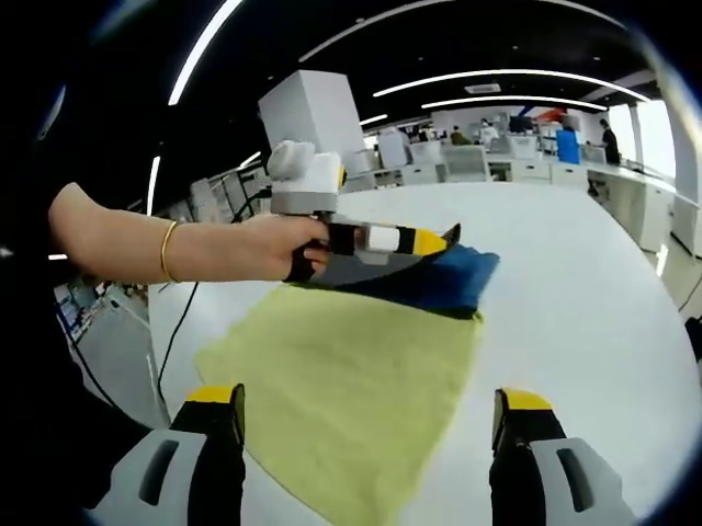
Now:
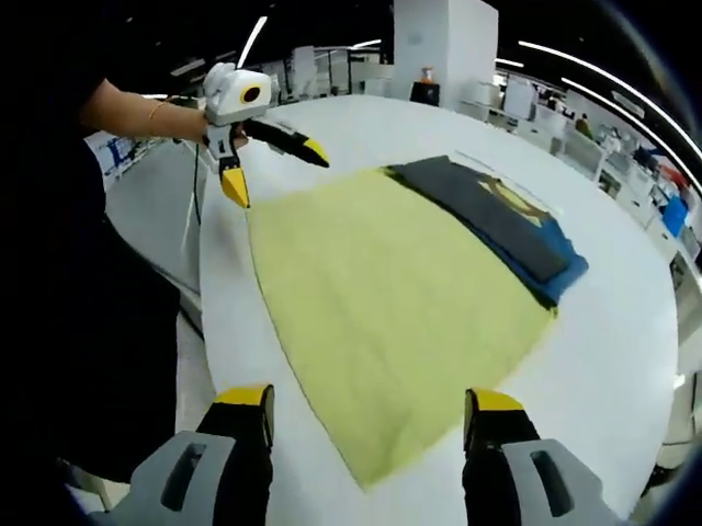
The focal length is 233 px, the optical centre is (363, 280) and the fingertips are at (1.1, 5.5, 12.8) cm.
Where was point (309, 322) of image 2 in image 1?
[267, 431]
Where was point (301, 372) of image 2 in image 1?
[274, 470]
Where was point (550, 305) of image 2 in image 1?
[470, 313]
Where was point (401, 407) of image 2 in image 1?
[370, 467]
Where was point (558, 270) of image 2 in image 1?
[468, 279]
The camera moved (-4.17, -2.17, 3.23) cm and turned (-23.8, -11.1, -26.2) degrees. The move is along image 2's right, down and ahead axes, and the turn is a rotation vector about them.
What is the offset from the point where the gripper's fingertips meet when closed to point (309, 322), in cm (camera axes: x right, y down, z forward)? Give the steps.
In image 1: (267, 431)
Lens distortion: too large to triangulate
Depth by eye ~ 18.8 cm
Right of the camera ~ -4.5 cm
Down from the camera ~ 3.5 cm
From the fingertips = (right, down, depth) - fingertips = (-4.5, 3.5, 18.8) - (1.1, 5.5, 12.8) = (-5.6, -2.0, 6.0) cm
Between the fingers? no
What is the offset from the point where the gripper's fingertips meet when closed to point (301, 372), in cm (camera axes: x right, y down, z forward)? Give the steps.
In image 1: (274, 470)
Lens distortion: too large to triangulate
Depth by eye ~ 16.1 cm
Right of the camera ~ -4.7 cm
Down from the camera ~ 6.9 cm
From the fingertips = (right, down, depth) - fingertips = (-4.7, 6.9, 16.1) - (1.1, 5.5, 12.8) = (-5.8, 1.4, 3.3) cm
Between the fingers? no
